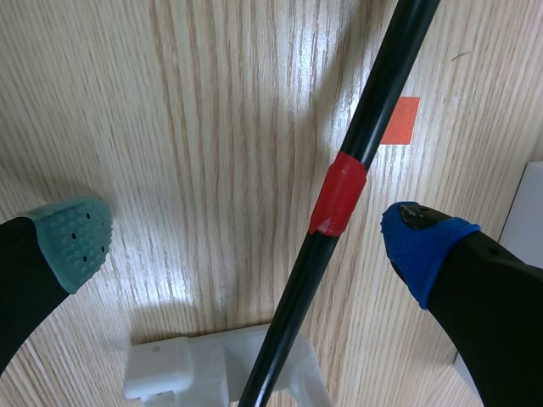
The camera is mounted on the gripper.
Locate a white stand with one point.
(x=213, y=373)
